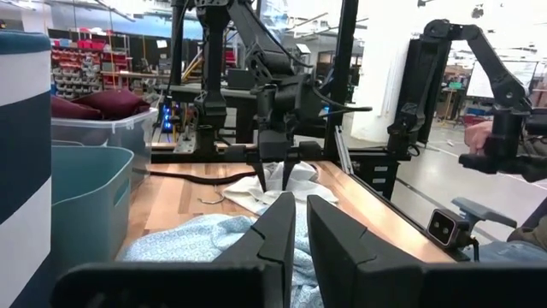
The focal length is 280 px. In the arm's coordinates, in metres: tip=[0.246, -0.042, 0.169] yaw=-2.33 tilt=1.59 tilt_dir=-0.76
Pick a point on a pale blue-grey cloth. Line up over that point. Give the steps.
Pale blue-grey cloth: pixel (192, 243)
Going straight down, the gripper lands: below the picture
Gap right in the picture ≈ -0.093 m
Gap up in the picture ≈ 0.169 m
Picture right, in the arm's axes = (cos(yaw), sin(yaw)) = (cos(-2.33), sin(-2.33)) = (-0.688, -0.725)
Picture up, in the arm's axes = (-sin(yaw), cos(yaw)) = (0.725, -0.688)
Move = gap right · picture right + gap up · picture up = -0.093 · (-0.688, -0.725) + 0.169 · (0.725, -0.688) = (0.187, -0.049) m
New position = tip + move = (0.246, -0.042) + (0.187, -0.049) = (0.433, -0.091) m
Length of the move = √(0.187² + (-0.049)²) = 0.193 m
Lined up to begin with (within 0.02 m)? 0.193 ≥ 0.02, so no
